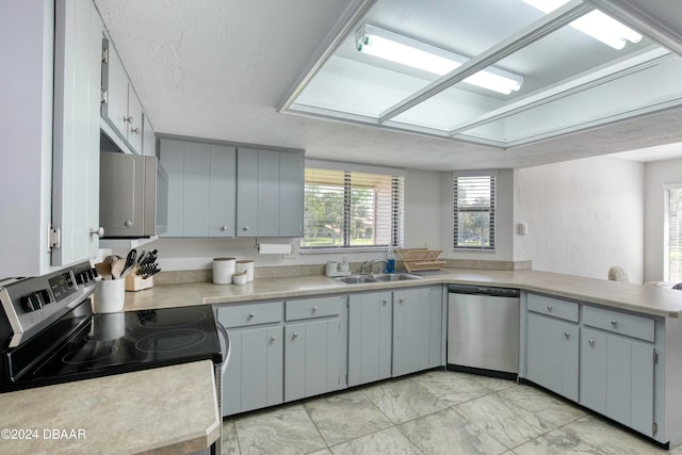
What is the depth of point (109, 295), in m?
1.773
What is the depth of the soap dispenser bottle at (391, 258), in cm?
340.4
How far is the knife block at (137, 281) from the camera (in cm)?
230.5
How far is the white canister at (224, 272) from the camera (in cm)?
259.8
